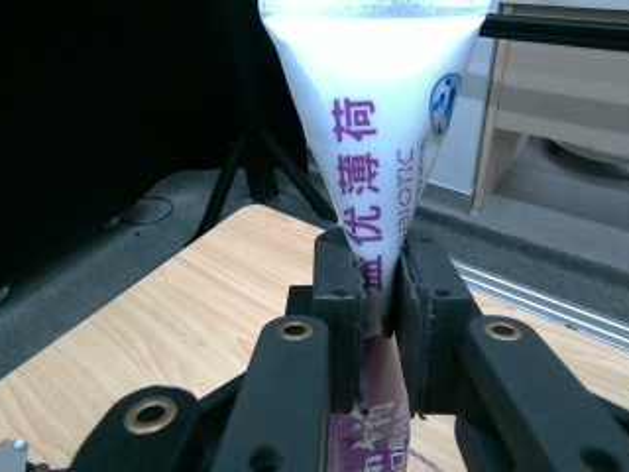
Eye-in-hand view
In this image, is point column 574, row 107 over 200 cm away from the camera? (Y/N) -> N
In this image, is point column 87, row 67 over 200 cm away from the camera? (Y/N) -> N
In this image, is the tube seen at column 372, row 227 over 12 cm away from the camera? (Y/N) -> N
